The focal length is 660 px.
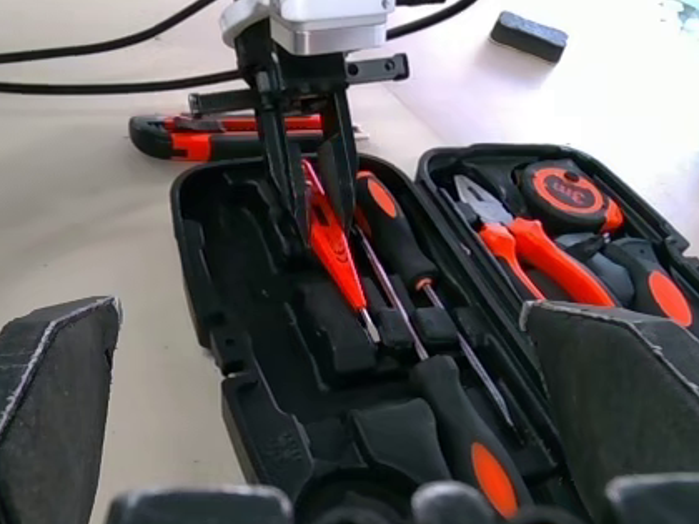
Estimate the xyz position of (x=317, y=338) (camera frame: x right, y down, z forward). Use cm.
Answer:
(-1.5, 3.4, 29.4)

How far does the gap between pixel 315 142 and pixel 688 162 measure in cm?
31.1

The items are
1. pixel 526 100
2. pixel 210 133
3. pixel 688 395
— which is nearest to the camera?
pixel 688 395

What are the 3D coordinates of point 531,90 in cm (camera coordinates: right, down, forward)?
(14.7, -14.0, 56.5)

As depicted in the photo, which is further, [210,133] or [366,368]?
[210,133]

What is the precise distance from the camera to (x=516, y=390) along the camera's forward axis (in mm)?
301

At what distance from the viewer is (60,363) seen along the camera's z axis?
7.1 cm

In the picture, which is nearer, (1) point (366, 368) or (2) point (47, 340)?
(2) point (47, 340)

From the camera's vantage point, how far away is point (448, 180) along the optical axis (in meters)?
0.411

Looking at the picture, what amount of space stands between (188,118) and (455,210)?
163mm

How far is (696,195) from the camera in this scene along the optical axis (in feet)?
1.652

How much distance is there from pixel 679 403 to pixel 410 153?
15.32 inches

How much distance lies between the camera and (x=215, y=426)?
267mm

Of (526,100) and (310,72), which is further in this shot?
(526,100)

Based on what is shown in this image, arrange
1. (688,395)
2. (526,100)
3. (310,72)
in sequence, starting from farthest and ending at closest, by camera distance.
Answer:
(526,100) > (310,72) > (688,395)

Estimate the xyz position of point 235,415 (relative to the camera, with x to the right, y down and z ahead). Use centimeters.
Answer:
(-4.4, 5.9, 24.7)

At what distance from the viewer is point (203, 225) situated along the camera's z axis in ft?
1.090

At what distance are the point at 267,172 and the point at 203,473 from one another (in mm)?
170

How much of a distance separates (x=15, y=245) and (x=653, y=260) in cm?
34.6

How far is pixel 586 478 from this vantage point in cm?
8.3

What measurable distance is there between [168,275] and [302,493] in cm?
13.6

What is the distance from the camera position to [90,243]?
0.322m

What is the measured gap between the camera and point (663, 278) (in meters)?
0.377
